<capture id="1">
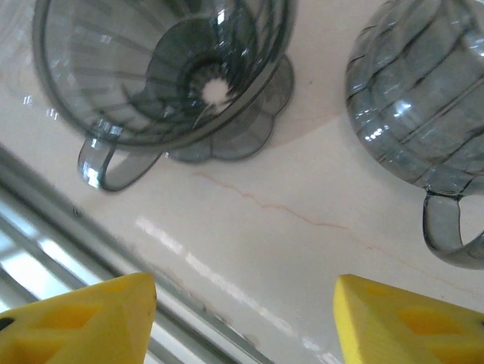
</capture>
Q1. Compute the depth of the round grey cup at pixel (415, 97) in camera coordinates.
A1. approximately 11.3cm

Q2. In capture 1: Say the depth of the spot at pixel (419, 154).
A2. approximately 12.7cm

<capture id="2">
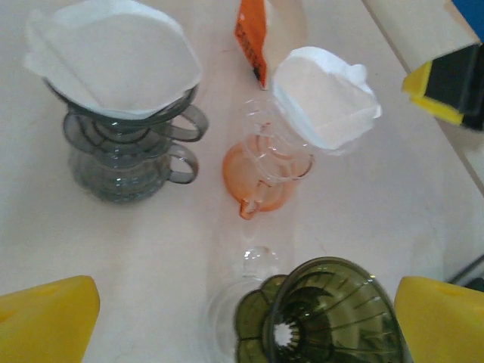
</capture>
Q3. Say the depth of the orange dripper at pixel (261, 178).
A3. approximately 34.0cm

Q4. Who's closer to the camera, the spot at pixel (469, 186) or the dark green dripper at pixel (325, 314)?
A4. the dark green dripper at pixel (325, 314)

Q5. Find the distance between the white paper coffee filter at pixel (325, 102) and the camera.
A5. approximately 26.3cm

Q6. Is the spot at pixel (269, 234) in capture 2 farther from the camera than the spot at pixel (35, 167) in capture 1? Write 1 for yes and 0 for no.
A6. 1

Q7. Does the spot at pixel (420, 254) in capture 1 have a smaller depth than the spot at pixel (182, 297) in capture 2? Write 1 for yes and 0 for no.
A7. 1

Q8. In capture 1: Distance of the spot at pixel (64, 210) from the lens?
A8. approximately 20.8cm

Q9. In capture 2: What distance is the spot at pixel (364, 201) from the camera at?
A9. approximately 47.8cm

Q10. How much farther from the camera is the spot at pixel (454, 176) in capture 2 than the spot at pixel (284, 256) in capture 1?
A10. 42.5cm

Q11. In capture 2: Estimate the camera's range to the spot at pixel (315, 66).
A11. approximately 28.0cm

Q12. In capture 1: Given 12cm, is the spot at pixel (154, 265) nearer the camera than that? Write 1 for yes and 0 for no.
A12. 0

